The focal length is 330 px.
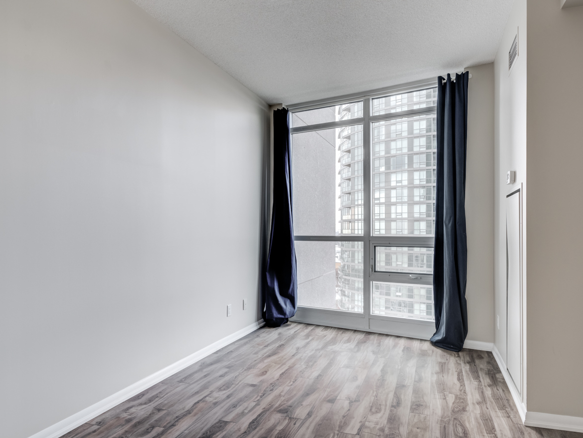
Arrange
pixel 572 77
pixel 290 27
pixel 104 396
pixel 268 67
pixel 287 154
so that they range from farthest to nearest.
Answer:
pixel 287 154
pixel 268 67
pixel 290 27
pixel 104 396
pixel 572 77

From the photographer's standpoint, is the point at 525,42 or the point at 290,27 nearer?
the point at 525,42

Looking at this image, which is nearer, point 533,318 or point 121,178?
point 533,318

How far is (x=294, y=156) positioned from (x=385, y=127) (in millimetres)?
1190

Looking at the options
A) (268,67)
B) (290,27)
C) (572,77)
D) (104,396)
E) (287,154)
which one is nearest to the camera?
(572,77)

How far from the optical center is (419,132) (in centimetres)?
348

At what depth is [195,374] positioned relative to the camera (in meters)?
2.73

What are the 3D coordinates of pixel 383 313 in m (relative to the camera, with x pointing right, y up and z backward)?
(1.06, -1.07, -3.62)

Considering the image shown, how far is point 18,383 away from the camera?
1.83m

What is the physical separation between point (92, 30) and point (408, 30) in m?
2.23

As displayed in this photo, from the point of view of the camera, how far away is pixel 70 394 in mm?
2052

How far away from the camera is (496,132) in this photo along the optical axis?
9.69ft

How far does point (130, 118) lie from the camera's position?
2.52 m

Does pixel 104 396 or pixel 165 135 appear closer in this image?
pixel 104 396

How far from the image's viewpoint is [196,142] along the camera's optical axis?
3137 mm

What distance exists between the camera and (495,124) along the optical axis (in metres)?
2.98

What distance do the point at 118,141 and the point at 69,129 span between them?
32 cm

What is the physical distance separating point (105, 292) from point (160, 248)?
527 millimetres

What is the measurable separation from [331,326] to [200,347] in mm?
1559

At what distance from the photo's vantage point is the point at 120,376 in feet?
7.73

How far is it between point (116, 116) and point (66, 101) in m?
0.33

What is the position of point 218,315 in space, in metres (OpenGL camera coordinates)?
(-0.70, -0.96, -3.33)

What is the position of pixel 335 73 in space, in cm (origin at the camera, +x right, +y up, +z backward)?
(47, 146, -341)
